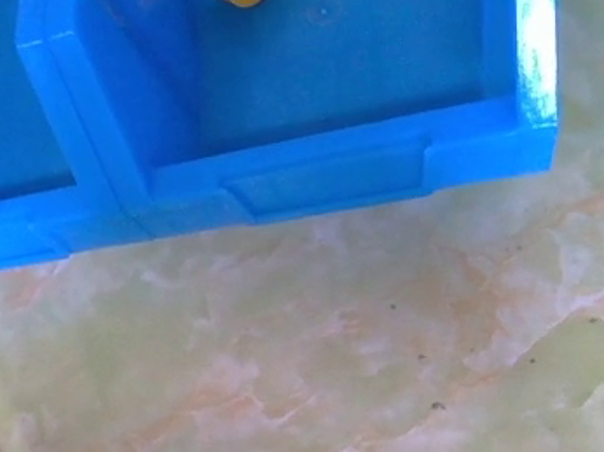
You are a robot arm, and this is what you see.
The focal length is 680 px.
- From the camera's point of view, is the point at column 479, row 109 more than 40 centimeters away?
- No
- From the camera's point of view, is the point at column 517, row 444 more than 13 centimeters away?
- Yes
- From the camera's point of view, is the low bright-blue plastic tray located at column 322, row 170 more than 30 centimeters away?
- No
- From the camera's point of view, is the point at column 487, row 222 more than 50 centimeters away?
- No
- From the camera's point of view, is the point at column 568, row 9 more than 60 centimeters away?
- No
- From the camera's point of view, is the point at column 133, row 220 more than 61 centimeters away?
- No
